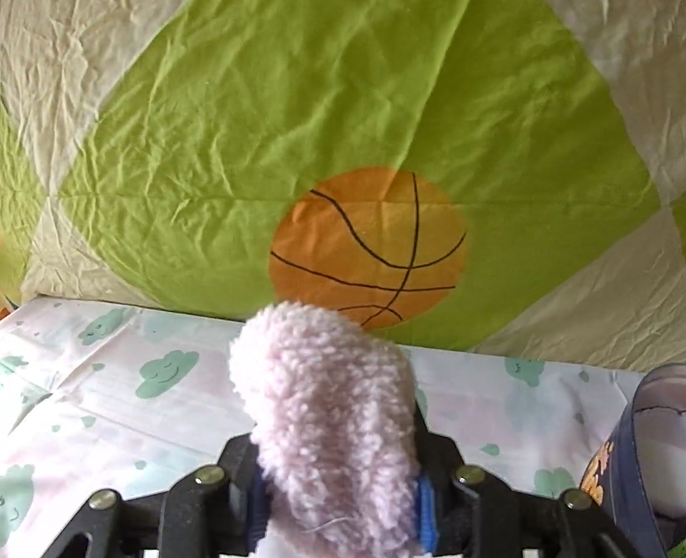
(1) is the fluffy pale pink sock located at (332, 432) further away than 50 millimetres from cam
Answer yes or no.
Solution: Yes
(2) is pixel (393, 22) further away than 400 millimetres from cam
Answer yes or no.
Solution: No
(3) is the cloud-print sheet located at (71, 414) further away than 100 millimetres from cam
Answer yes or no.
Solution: Yes
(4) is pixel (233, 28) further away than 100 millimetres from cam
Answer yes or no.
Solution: Yes
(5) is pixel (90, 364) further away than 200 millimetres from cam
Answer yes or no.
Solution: Yes
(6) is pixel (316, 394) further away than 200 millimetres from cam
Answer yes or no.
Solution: No
